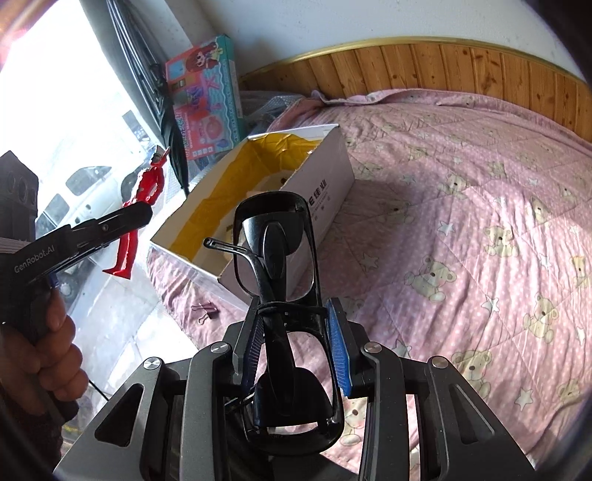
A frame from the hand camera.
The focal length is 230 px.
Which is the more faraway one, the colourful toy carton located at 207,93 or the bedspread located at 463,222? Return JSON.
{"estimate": "colourful toy carton"}
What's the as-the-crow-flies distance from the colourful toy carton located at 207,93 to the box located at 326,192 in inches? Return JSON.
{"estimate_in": 27.3}
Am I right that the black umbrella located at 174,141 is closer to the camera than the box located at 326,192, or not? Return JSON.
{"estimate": false}
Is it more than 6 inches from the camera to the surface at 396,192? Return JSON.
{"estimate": true}
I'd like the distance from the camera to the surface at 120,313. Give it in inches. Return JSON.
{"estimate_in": 80.0}
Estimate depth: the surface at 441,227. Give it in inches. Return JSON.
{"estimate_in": 10.9}
